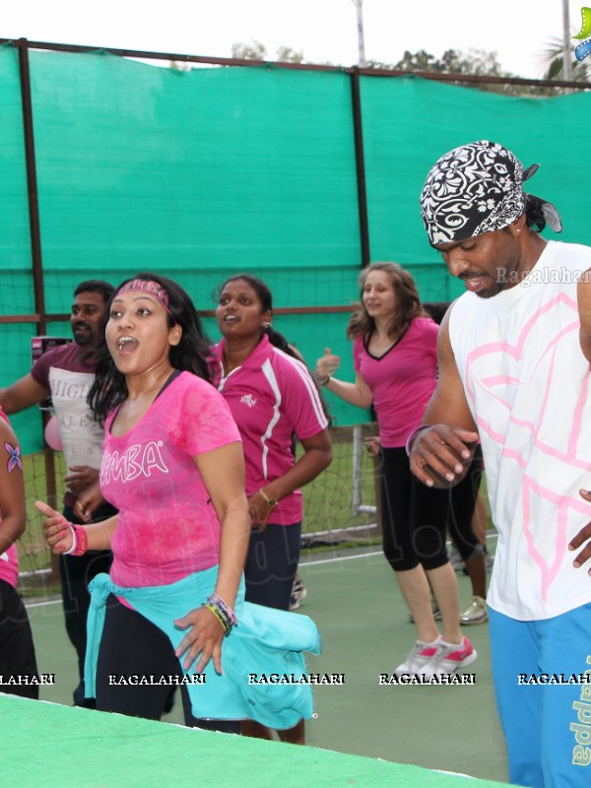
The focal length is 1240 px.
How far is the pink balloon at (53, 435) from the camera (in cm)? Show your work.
Edge pixels: (52, 414), (59, 451)
True span: about 20.2 cm
Apparent span = sqrt((59 - 52)^2 + (451 - 414)^2) = 38 px
Depth = focal length * true span / apparent span = 1240 * 20.2 / 38 = 659.2 cm
